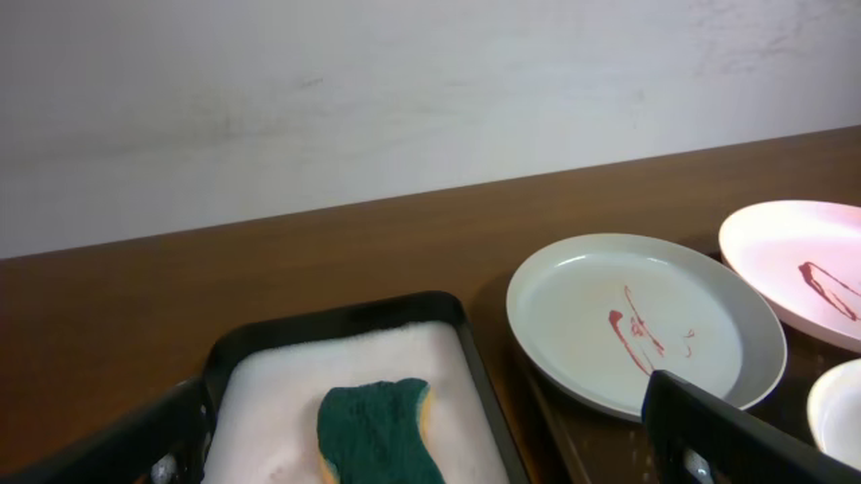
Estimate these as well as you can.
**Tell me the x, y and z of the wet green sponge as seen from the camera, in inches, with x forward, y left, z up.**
(10.4, 1.4, -4.1)

